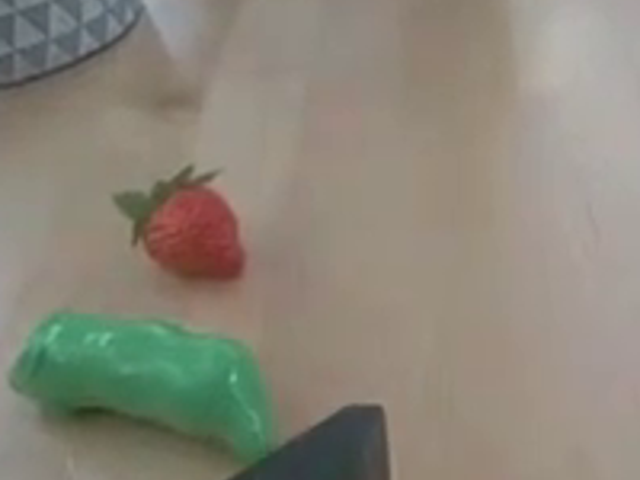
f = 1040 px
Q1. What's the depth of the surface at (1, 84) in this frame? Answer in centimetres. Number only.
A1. 56.5

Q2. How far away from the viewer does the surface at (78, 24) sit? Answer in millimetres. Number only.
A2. 562

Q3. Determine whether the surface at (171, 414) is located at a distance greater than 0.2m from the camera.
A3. yep

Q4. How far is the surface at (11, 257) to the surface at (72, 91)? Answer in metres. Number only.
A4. 0.140

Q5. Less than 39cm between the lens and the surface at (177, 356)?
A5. yep

